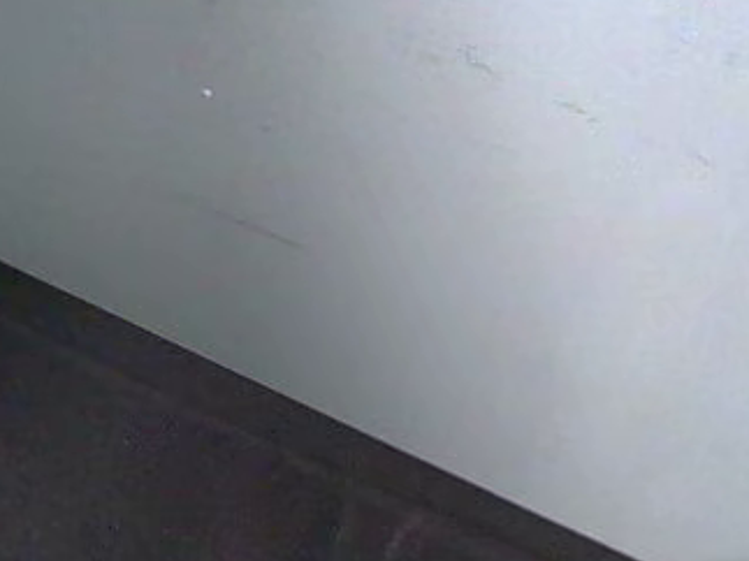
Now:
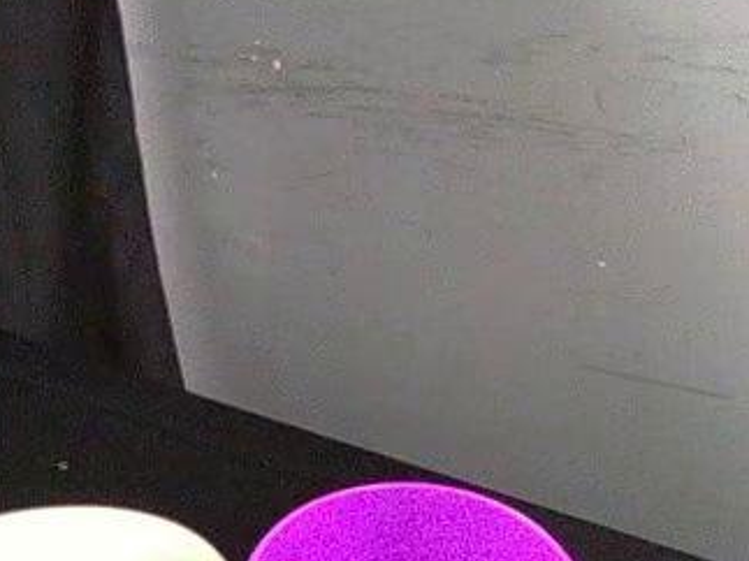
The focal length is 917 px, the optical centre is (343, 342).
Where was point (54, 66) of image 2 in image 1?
out of view
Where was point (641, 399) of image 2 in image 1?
[223, 237]
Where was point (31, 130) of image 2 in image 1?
out of view
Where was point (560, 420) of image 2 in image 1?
[144, 247]
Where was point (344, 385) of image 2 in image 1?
out of view
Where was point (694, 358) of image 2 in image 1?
[277, 204]
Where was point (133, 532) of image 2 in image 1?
out of view
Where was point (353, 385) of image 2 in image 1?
out of view
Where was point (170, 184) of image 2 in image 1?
out of view
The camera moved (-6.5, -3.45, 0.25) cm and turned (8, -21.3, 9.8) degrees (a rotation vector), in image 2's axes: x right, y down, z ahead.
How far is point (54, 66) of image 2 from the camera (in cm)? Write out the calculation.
In image 1: out of view, so can't triangulate
Depth by eye ≈ 87.5 cm
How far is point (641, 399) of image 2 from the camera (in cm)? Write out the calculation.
In image 1: (223, 237)
Lens distortion: small
With the camera's turn undone = (223, 237) rotated by (-8, 21.3, -9.8) degrees = (562, 358)
Parallax in x = 562 − 641 = -79 px
Pixels from centre = 562 − 343 = 219 px
Depth = (focal length × move right − pixels from centre × move ahead) / parallax = (917 × (-6.5) − 219 × 0.25) / (-79) = (-5960.5 − 54.75) / (-79) = -6015.25 / (-79) = 76.1 cm
